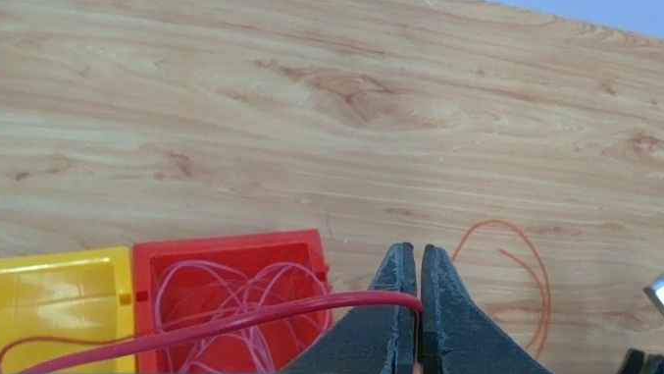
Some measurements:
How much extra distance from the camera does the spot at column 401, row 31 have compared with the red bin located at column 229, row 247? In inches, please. 8 inches
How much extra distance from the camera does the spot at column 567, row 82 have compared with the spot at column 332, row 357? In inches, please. 22 inches
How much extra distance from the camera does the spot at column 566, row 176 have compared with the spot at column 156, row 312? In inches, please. 7 inches
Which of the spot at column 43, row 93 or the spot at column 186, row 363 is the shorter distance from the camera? the spot at column 186, row 363
